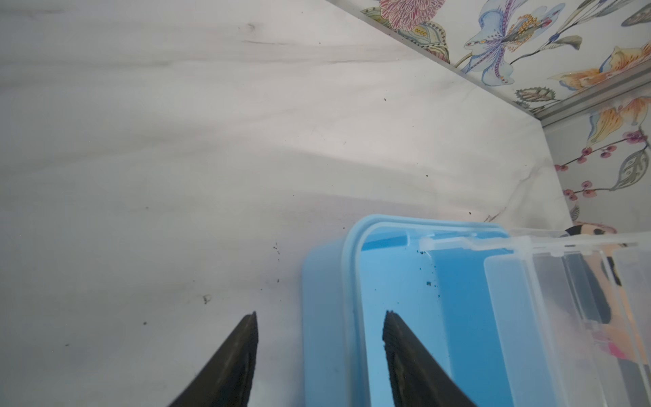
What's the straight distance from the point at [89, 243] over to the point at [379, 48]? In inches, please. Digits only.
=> 12.3
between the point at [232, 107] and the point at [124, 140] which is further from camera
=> point at [232, 107]
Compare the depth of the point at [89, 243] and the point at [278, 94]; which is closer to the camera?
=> point at [89, 243]
